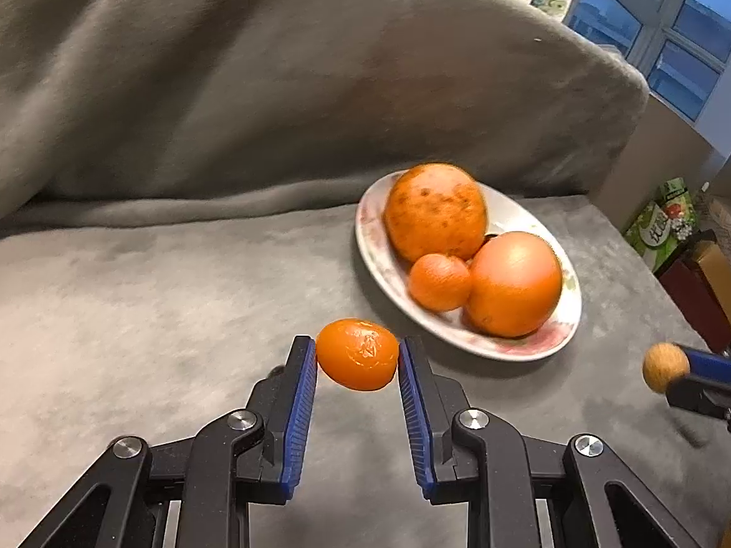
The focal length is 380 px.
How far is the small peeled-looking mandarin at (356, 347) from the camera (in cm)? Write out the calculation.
True size ≈ 2.3 cm
Endpoints: (352, 390), (360, 319)
Size in the image = √((360 - 352)² + (390 - 319)²) = 71 px
Depth = focal length · true size / size in the image = 380 · 2.3 / 71 = 12.3 cm
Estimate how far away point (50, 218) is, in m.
0.195
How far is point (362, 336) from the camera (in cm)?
11.8
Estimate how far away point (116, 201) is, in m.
0.224
